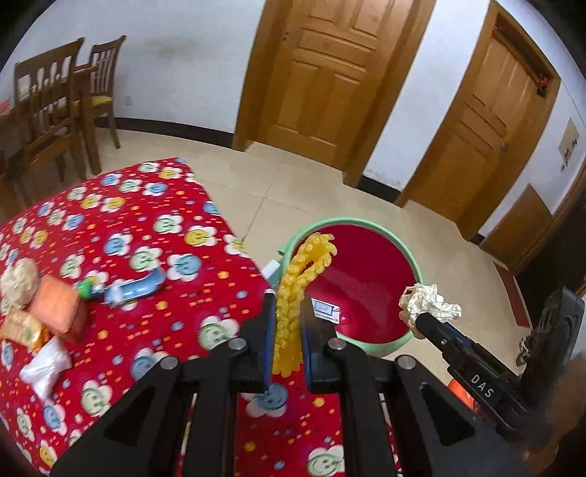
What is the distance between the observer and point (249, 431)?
134mm

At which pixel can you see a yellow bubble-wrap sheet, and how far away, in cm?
[299,286], 11.5 cm

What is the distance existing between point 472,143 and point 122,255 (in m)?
2.14

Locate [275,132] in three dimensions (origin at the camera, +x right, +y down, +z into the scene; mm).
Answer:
(-120, -870, 1635)

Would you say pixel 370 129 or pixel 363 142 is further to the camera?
pixel 363 142

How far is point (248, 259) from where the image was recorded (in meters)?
0.26

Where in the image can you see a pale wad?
(17, 277)

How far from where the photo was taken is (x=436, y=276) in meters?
1.20

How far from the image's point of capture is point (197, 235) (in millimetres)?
257

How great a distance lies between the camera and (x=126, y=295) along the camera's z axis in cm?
17.2

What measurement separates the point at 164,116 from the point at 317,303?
1.84 meters

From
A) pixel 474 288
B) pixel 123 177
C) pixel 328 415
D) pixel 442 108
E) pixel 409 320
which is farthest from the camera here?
pixel 474 288

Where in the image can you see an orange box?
(55,308)

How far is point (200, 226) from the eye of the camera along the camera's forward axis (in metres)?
0.27

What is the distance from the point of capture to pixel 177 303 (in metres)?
0.20

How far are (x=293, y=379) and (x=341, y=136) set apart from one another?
171.9cm

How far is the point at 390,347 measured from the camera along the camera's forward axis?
0.25 meters

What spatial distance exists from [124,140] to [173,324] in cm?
197.4

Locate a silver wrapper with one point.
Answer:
[46, 367]

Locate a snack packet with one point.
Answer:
(22, 327)

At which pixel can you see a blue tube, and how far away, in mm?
(136,286), 182 mm

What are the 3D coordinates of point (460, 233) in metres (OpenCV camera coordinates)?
(1.613, -0.082, 1.701)

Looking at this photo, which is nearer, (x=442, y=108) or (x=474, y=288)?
(x=442, y=108)
